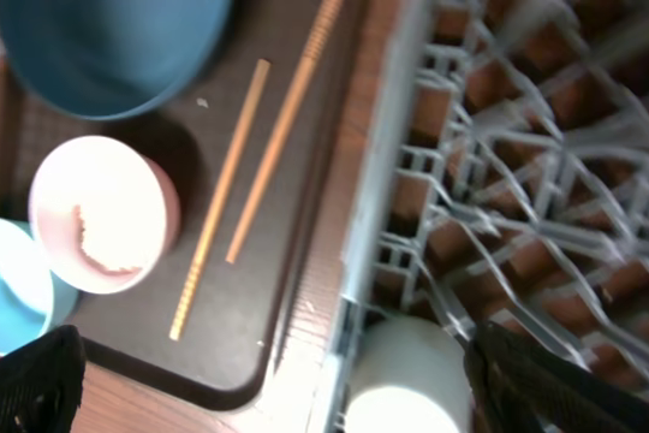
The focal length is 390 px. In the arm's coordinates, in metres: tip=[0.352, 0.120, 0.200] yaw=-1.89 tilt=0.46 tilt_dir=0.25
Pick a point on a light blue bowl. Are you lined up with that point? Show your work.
Light blue bowl: pixel (106, 54)
Going straight down, the gripper lands at: (341, 249)
Offset right in the picture ≈ -0.199 m
Offset up in the picture ≈ 0.160 m
Picture right, in the arm's axes = (cos(yaw), sin(yaw)) = (cos(-1.89), sin(-1.89)) = (-0.314, -0.949)
Picture up, in the arm's axes = (-sin(yaw), cos(yaw)) = (0.949, -0.314)
Move = offset right × picture right + offset up × picture up = -0.199 × (-0.314, -0.949) + 0.160 × (0.949, -0.314) = (0.214, 0.139) m
Target = tip + move = (0.352, 0.120) + (0.214, 0.139) = (0.566, 0.259) m
Length of the move = √(0.214² + 0.139²) = 0.255 m
Lined up (within 0.02 m)? 0.255 ≥ 0.02, so no
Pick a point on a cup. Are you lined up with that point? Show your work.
Cup: pixel (10, 301)
Going straight down, the gripper lands at: (341, 249)
Offset right in the picture ≈ -0.311 m
Offset up in the picture ≈ -0.062 m
Picture right, in the arm's axes = (cos(yaw), sin(yaw)) = (cos(-1.89), sin(-1.89)) = (-0.314, -0.949)
Picture up, in the arm's axes = (-sin(yaw), cos(yaw)) = (0.949, -0.314)
Move = offset right × picture right + offset up × picture up = -0.311 × (-0.314, -0.949) + (-0.062) × (0.949, -0.314) = (0.039, 0.315) m
Target = tip + move = (0.352, 0.120) + (0.039, 0.315) = (0.391, 0.435) m
Length of the move = √(0.039² + 0.315²) = 0.317 m
Lined up (within 0.02 m)? 0.317 ≥ 0.02, so no
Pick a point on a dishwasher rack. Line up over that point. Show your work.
Dishwasher rack: pixel (530, 176)
Going straight down, the gripper lands at: (341, 249)
Offset right in the picture ≈ 0.122 m
Offset up in the picture ≈ 0.053 m
Picture right, in the arm's axes = (cos(yaw), sin(yaw)) = (cos(-1.89), sin(-1.89)) = (-0.314, -0.949)
Picture up, in the arm's axes = (-sin(yaw), cos(yaw)) = (0.949, -0.314)
Move = offset right × picture right + offset up × picture up = 0.122 × (-0.314, -0.949) + 0.053 × (0.949, -0.314) = (0.012, -0.132) m
Target = tip + move = (0.352, 0.120) + (0.012, -0.132) = (0.364, -0.012) m
Length of the move = √(0.012² + (-0.132)²) = 0.133 m
Lined up already (within 0.02 m)? 0.133 ≥ 0.02, so no
